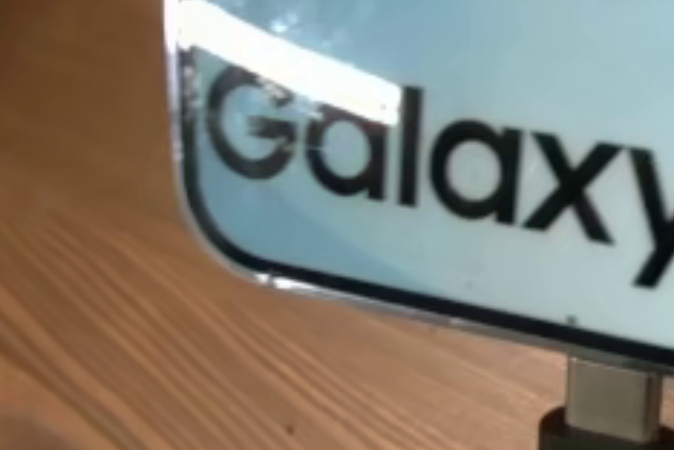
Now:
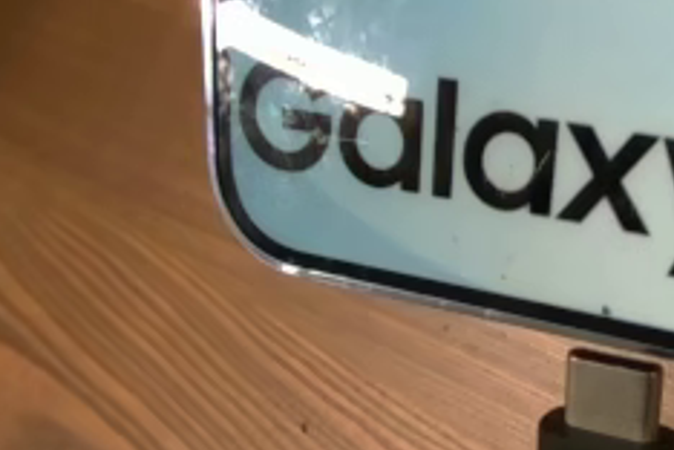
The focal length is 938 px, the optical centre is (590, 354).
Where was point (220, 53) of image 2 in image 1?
[185, 59]
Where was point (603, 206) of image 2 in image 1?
[568, 215]
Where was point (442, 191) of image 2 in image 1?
[407, 200]
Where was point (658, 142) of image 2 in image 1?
[622, 152]
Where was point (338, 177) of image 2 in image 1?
[303, 185]
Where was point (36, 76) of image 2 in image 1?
[19, 78]
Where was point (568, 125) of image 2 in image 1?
[533, 134]
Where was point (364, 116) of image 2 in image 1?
[330, 124]
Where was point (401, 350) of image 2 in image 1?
[388, 352]
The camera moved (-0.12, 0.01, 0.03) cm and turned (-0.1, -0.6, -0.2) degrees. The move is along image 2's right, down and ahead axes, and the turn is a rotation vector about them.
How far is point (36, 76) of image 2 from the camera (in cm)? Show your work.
Same point in image 1: (19, 78)
Lens distortion: too large to triangulate
Depth by eye ≈ 58.4 cm
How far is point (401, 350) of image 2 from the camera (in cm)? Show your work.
Same point in image 1: (388, 352)
Lens distortion: small
With the camera's turn undone = (388, 352) rotated by (0.1, 0.6, 0.2) degrees = (398, 350)
Parallax in x = 398 - 401 = -3 px, too small to triangulate
Depth by eye ≈ 42.3 cm
